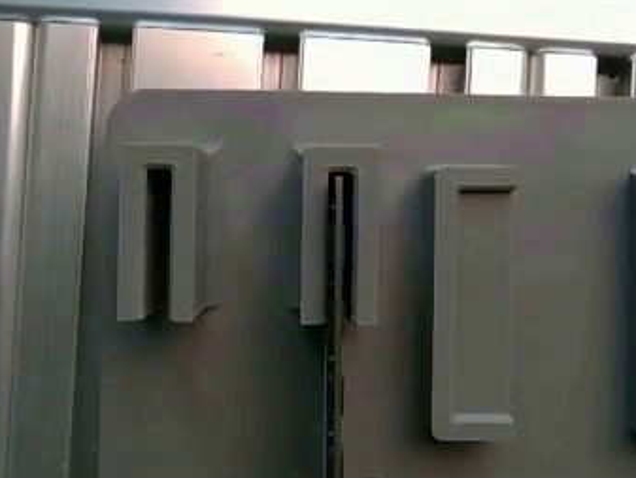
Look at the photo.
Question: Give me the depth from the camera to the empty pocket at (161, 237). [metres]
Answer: Approximately 0.153 m.

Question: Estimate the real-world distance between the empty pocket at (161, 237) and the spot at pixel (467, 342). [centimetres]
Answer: ~6.9 cm

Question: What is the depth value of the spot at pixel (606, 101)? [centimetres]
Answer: Estimated at 17.5 cm.

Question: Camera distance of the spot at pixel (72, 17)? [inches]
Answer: Around 6.8 in.

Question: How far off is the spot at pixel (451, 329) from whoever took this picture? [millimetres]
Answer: It's about 163 mm away.

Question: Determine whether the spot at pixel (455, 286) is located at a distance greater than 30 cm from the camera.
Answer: no

